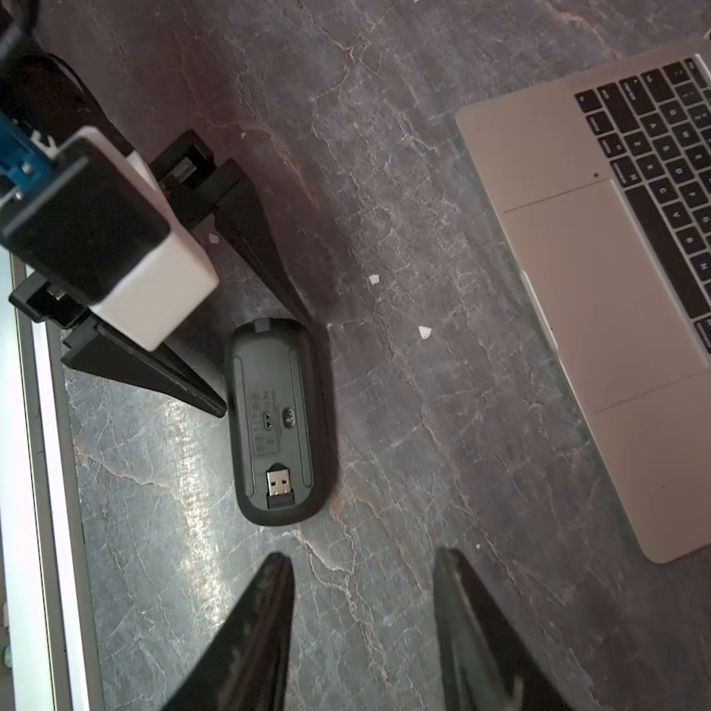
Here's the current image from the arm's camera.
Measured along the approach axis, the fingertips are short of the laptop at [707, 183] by 25 cm.
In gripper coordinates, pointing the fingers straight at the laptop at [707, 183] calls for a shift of 25 cm to the right and 6 cm up.
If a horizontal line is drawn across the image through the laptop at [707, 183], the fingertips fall below it.
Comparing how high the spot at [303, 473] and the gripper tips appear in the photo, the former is higher.
